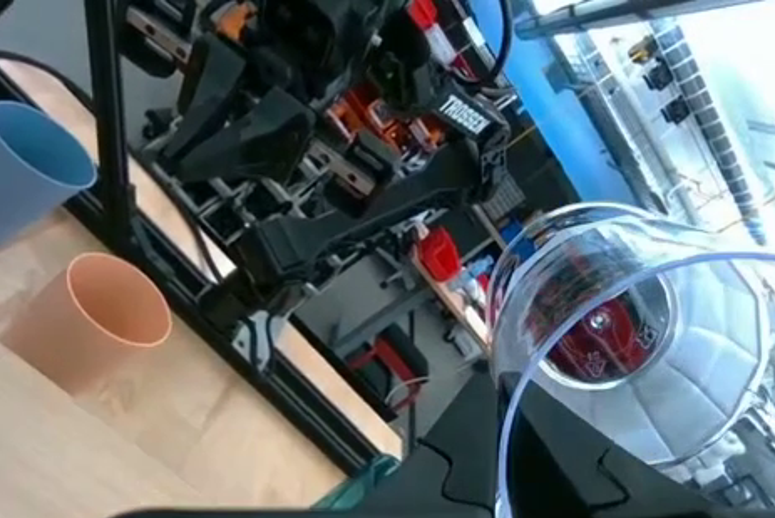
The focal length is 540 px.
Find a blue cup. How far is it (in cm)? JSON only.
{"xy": [24, 166], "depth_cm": 39.4}
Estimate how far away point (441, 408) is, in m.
3.711
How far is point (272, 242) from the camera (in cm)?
59.9
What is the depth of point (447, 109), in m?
0.517
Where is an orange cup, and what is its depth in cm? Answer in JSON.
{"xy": [61, 327], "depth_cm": 33.7}
